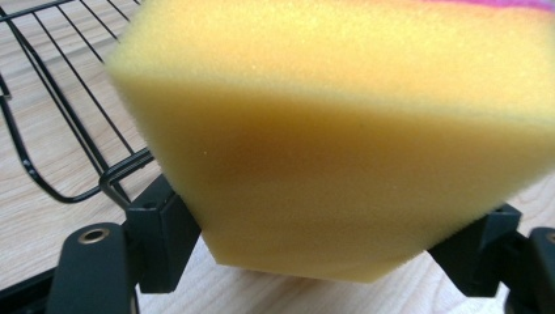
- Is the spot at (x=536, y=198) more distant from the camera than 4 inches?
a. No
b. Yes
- b. Yes
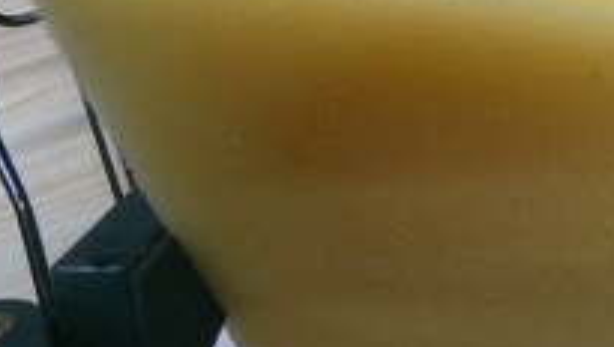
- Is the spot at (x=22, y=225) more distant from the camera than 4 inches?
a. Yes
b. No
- a. Yes
